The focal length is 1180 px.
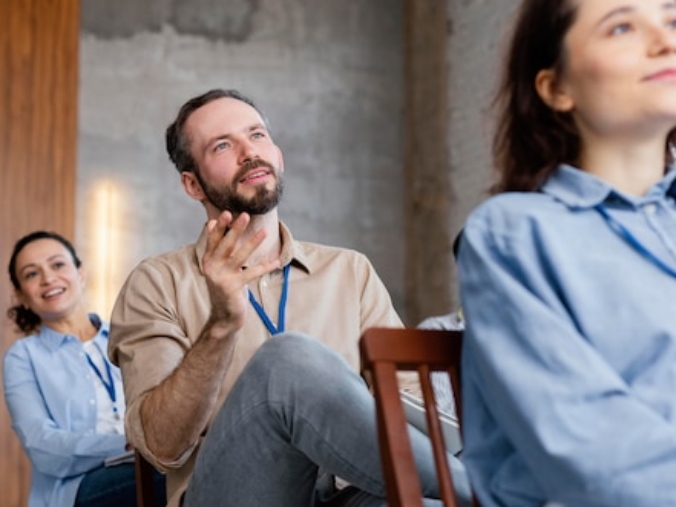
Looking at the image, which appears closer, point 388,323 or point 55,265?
point 388,323

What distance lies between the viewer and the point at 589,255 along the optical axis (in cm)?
120

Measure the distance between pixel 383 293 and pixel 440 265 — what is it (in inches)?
217

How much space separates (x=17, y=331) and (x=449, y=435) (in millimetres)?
2045

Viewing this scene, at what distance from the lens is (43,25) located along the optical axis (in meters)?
6.68

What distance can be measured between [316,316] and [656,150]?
950 mm

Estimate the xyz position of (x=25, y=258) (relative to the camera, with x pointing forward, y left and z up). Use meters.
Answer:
(3.80, 1.01, -0.01)

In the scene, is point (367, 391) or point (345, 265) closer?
point (367, 391)

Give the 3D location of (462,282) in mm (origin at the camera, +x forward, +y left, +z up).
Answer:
(1237, -131, -31)

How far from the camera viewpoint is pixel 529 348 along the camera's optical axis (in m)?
1.13

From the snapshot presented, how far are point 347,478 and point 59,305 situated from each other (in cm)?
217

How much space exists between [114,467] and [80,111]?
4.79 m

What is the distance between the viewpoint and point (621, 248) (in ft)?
4.02

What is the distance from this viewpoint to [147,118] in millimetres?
7437

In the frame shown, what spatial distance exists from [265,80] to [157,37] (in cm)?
75

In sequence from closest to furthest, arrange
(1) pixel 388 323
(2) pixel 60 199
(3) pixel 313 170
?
1. (1) pixel 388 323
2. (2) pixel 60 199
3. (3) pixel 313 170

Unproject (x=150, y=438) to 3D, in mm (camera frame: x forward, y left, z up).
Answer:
(1895, 301, -299)

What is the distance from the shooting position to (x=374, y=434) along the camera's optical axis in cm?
155

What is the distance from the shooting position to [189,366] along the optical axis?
1839 millimetres

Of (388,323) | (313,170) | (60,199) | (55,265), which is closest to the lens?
(388,323)

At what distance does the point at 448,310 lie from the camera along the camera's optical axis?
760cm

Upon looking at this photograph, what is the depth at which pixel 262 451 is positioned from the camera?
1.68m

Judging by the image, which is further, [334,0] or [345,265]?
[334,0]
